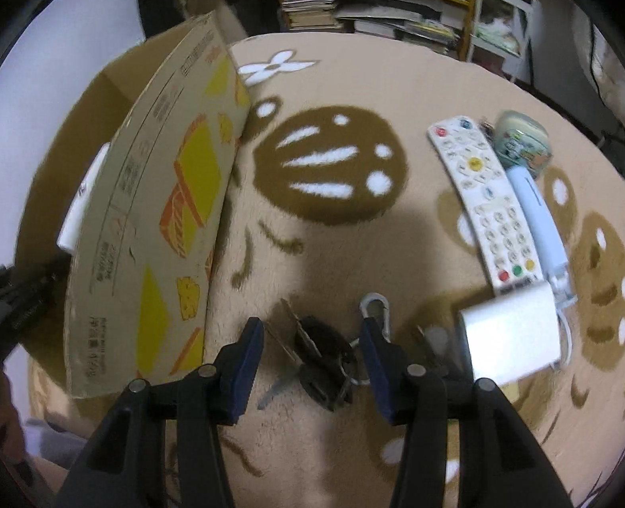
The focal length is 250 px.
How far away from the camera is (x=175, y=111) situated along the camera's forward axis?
104 millimetres

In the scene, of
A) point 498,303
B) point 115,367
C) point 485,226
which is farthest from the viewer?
point 485,226

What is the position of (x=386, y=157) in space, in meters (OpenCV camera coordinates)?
(0.055, -0.072, 0.168)

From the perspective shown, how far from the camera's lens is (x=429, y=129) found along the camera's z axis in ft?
0.524

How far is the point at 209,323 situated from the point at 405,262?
0.137 meters

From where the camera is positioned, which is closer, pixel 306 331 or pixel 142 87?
pixel 306 331

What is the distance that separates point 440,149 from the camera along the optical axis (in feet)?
0.504

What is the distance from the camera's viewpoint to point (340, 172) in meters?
0.169

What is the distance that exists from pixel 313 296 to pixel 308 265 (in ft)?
0.065

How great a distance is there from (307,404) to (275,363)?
0.033 m

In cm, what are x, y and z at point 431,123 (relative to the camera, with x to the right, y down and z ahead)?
(10.2, -11.3, 17.2)

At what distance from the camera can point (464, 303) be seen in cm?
13.2

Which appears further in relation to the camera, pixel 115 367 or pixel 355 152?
pixel 355 152

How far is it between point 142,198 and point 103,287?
0.148 feet

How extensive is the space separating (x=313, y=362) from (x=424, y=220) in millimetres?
113

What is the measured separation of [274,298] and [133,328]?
0.088 m

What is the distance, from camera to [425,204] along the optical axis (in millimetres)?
153

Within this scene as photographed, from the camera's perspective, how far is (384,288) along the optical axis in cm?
14.3

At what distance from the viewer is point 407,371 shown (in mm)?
73

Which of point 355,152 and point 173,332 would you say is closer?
point 173,332

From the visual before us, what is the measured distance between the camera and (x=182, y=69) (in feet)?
0.321

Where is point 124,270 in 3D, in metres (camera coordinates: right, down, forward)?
(-0.082, 0.007, 0.084)

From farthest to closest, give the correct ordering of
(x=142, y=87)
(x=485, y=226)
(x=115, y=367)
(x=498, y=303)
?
(x=142, y=87) → (x=485, y=226) → (x=498, y=303) → (x=115, y=367)
